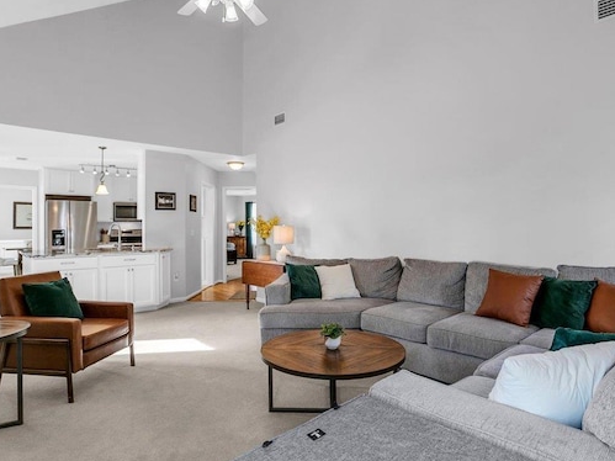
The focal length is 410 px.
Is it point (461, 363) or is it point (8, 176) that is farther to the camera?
point (8, 176)

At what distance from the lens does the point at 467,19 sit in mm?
3921

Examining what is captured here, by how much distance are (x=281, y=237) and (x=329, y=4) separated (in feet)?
10.1

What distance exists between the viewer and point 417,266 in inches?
159

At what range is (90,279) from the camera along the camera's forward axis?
5.31 metres

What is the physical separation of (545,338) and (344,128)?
3280 millimetres

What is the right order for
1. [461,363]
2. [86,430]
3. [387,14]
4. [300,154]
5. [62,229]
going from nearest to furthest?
[86,430]
[461,363]
[387,14]
[300,154]
[62,229]

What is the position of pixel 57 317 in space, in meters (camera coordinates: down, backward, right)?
(0.66, -3.04, -1.90)

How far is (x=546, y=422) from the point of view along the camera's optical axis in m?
1.26

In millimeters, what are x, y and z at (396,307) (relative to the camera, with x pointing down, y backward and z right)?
(686, -3668, 788)

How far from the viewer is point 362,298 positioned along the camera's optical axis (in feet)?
13.7

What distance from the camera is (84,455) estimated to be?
2.17 m

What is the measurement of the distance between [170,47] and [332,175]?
3.10 metres

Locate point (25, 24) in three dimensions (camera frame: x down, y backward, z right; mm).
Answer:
(-2389, -4593, -3266)

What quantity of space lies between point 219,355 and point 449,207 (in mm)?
2667

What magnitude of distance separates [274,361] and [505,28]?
347 cm

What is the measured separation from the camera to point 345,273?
4308 millimetres

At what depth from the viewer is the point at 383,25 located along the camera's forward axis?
4.64 metres

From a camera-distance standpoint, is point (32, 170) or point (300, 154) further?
point (32, 170)

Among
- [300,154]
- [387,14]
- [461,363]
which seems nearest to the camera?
[461,363]

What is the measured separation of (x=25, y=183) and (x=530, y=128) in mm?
9420

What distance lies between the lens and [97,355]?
3.07m

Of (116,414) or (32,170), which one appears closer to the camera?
(116,414)
